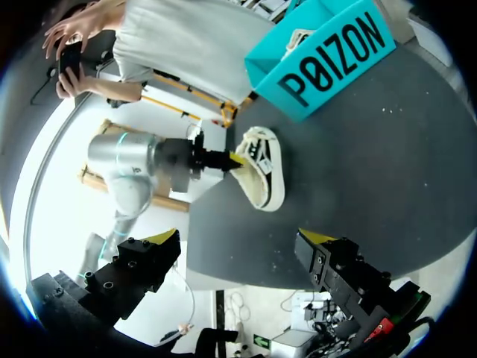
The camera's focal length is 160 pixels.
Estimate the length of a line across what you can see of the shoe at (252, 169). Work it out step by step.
True span ≈ 12.5 cm
Edge pixels: (231, 172), (281, 167)
Span in pixels = sqrt((281 - 231)^2 + (172 - 167)^2) = 50 px
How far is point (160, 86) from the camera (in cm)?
182.3
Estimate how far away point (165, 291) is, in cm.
117.0
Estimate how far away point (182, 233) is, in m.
1.571
